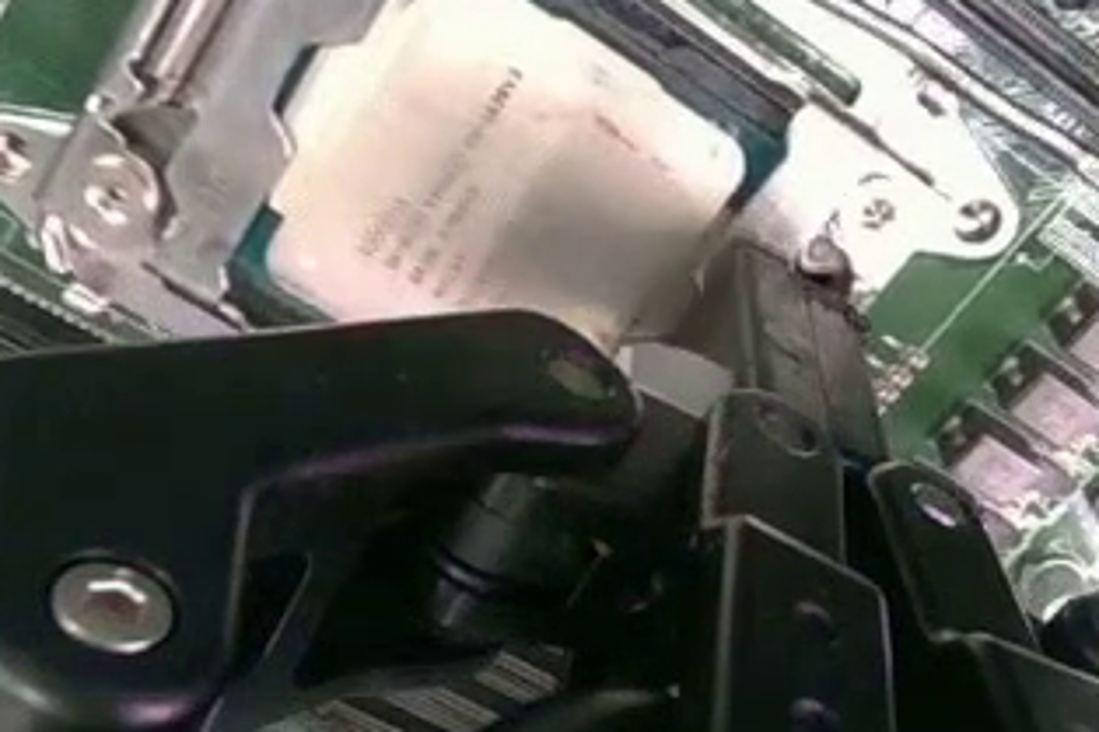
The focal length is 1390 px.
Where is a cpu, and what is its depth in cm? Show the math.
Pixel: (495, 155)
Edge pixels: (309, 85), (672, 303)
Size in the image = √((672 − 309)² + (303 − 85)²) = 423 px
Actual size ≈ 4.5 cm
Depth = focal length × actual size ÷ size in the image = 1390 × 4.5 ÷ 423 = 14.8 cm
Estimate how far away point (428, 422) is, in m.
0.100
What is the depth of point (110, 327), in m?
0.166
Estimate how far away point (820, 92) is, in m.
0.152
